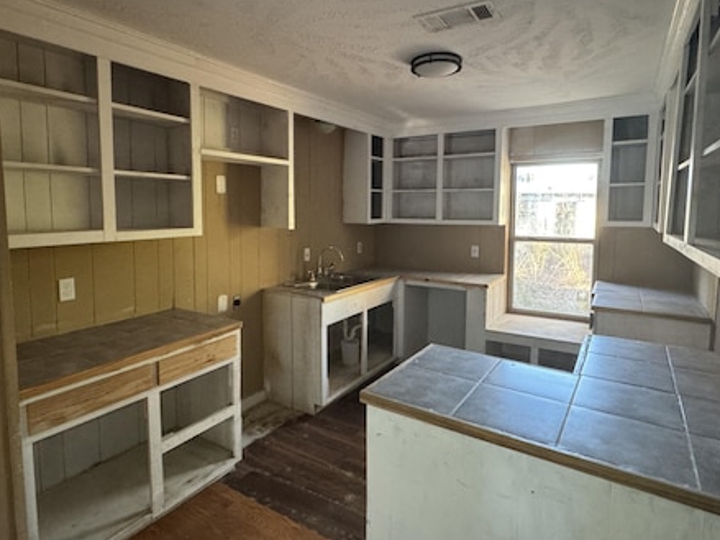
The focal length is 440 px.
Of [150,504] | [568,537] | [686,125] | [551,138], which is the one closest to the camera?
[568,537]

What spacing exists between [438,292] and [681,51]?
2.95m

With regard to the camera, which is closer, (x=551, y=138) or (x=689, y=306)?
(x=689, y=306)

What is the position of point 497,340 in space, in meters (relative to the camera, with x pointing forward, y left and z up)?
(3.72, -1.16, -0.58)

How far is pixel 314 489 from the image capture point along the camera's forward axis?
8.08 ft

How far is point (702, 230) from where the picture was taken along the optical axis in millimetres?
1437

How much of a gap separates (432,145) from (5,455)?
376 centimetres

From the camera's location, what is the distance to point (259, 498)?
2.40 m

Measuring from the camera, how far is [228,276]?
10.2 feet

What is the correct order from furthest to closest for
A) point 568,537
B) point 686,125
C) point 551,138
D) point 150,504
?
1. point 551,138
2. point 150,504
3. point 686,125
4. point 568,537

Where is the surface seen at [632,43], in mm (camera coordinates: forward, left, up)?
(2092, -1355, 1133)

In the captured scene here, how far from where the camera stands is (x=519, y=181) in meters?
4.08

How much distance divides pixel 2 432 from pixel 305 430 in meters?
1.85

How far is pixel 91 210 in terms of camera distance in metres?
2.13

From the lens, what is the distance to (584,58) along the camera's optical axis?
2320mm

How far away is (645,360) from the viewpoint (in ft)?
5.67

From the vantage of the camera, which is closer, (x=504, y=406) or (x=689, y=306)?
(x=504, y=406)

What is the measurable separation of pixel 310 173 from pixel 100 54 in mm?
2006

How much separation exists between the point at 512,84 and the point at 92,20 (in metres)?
2.41

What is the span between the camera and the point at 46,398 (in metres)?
1.70

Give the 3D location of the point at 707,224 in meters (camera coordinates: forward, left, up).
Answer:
(1.43, -1.15, 0.16)

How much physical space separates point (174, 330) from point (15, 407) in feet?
2.74

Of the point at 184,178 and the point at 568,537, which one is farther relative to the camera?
the point at 184,178
